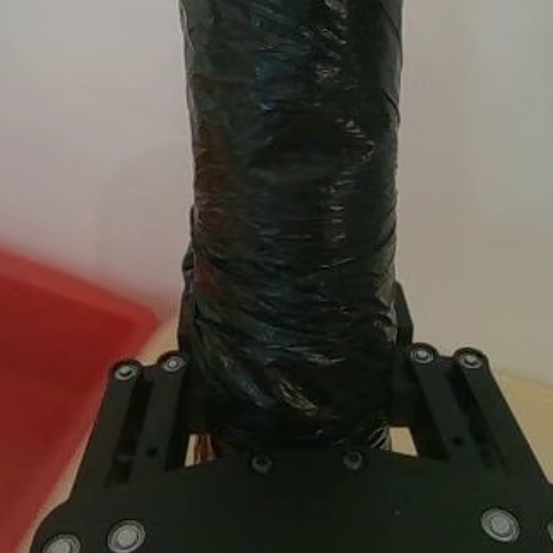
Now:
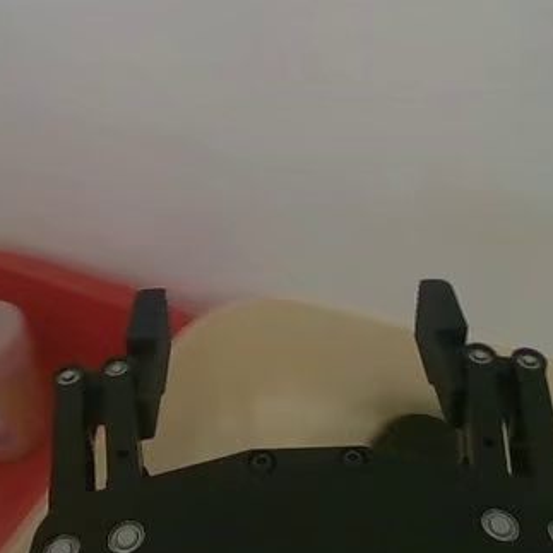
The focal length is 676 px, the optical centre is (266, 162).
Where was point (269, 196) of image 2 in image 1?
hidden
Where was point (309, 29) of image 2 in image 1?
hidden
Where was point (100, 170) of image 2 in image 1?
[61, 134]
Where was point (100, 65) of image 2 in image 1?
[103, 12]
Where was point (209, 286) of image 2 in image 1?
[165, 282]
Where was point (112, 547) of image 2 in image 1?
on the gripper
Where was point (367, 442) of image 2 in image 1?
hidden
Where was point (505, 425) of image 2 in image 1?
on the gripper
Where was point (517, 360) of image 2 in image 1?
on the gripper
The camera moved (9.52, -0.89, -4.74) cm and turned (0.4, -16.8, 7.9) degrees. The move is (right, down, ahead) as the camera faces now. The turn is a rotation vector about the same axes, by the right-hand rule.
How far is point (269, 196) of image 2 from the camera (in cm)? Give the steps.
In image 1: hidden, so can't triangulate
Depth ≈ 34.7 cm
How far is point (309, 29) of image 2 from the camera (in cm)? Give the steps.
In image 1: hidden, so can't triangulate
Depth ≈ 28.8 cm
